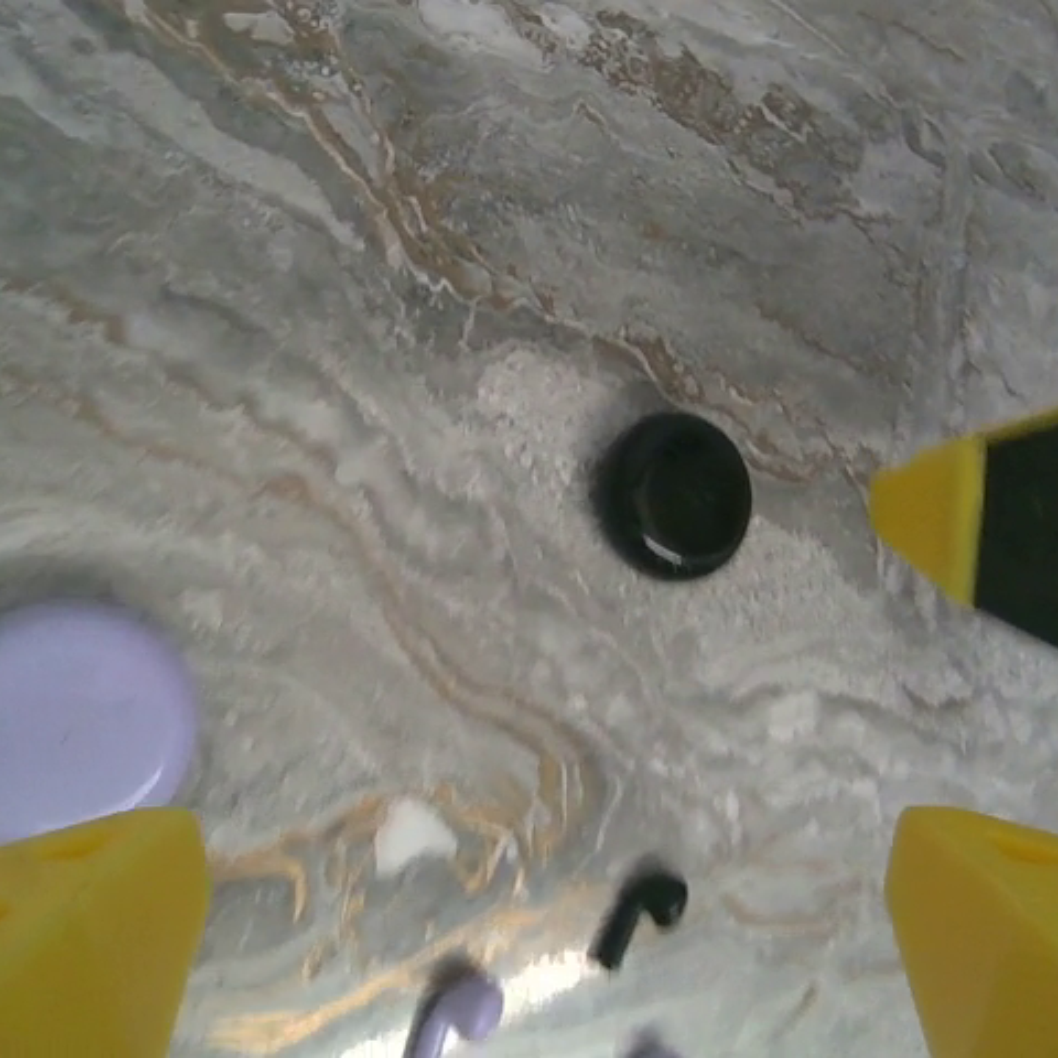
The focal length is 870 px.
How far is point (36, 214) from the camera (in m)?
0.185
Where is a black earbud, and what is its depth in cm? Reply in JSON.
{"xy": [657, 895], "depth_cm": 24.3}
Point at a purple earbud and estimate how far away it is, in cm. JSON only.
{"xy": [459, 1012], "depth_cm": 21.2}
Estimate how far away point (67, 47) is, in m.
0.190
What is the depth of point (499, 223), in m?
0.241
